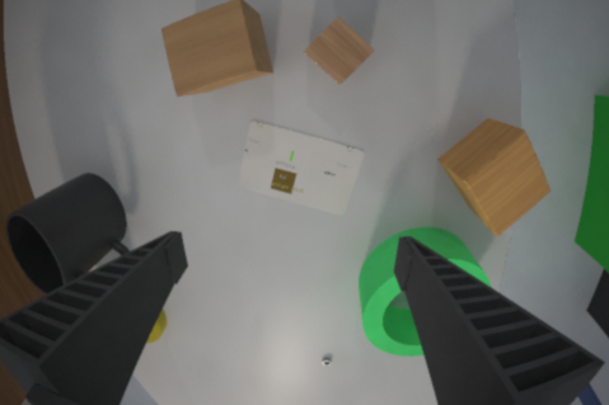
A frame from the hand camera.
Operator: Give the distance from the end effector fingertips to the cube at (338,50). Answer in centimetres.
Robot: 11.9 centimetres
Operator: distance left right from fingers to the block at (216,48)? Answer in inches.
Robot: left by 1.7 inches
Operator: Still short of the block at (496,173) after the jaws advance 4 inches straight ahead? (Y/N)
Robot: N
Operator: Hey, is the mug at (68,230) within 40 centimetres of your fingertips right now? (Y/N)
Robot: Y
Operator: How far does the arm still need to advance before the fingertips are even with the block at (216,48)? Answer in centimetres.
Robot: 6.2 centimetres
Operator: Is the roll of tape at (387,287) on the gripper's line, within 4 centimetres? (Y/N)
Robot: N
